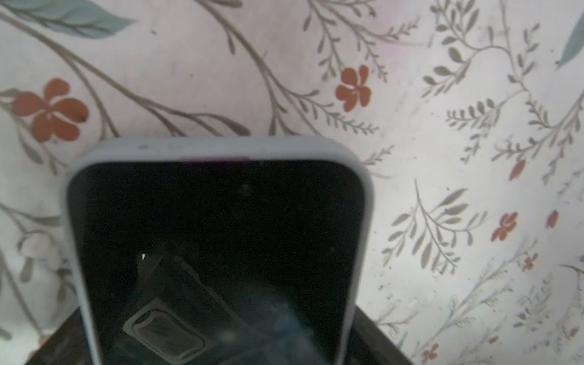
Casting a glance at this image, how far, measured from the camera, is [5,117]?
0.055m

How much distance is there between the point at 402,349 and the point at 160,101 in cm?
18.0

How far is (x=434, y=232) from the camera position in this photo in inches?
6.25

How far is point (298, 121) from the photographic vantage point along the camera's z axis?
3.84 inches

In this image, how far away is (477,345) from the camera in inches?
9.03

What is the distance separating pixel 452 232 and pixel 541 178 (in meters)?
0.055

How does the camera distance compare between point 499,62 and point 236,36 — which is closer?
point 236,36

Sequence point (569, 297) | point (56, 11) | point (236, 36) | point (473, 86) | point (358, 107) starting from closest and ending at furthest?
point (56, 11) < point (236, 36) < point (358, 107) < point (473, 86) < point (569, 297)

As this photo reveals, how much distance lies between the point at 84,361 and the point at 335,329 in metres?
0.068

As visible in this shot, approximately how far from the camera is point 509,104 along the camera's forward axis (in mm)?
147

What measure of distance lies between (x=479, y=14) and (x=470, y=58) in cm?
1.4

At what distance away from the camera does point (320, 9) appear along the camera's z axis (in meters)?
0.087

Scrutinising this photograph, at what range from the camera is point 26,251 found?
0.227ft

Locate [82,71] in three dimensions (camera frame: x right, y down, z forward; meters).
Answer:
(-0.050, -0.025, 0.060)

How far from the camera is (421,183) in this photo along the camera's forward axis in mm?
140

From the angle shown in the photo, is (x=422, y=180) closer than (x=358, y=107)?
No

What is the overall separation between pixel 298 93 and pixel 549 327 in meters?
0.270

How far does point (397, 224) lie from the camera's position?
14.3 centimetres

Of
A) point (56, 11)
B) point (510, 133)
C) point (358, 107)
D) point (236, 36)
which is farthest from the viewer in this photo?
point (510, 133)

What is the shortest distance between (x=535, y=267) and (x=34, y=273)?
0.256 meters

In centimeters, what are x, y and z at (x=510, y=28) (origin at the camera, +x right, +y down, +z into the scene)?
(7.7, -5.4, 12.9)

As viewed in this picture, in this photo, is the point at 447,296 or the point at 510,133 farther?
the point at 447,296

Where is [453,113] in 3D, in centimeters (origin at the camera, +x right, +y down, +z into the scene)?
(5.9, -2.6, 13.2)
